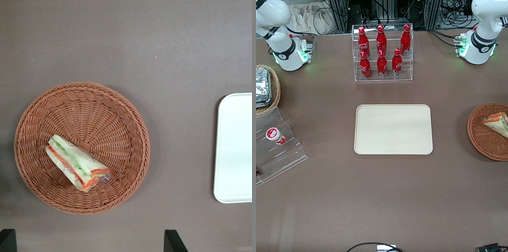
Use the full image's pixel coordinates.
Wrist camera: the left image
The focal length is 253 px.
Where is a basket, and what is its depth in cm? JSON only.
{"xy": [125, 120], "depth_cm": 55.2}
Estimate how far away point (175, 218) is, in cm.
64.1
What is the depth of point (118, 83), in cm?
55.8
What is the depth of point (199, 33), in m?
0.532
